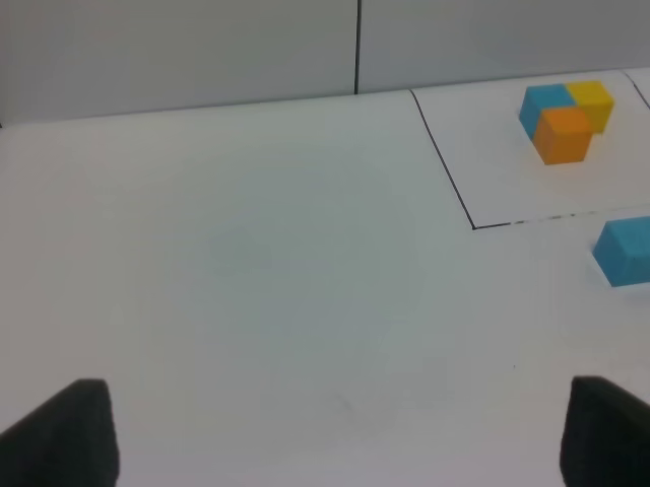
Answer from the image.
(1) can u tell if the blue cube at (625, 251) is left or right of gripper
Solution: Compared with the jaws, the blue cube at (625, 251) is off to the right.
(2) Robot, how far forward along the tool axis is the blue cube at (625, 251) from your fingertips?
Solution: Depth-wise, along the approach, the blue cube at (625, 251) lies in front of the fingers by 34.5 cm.
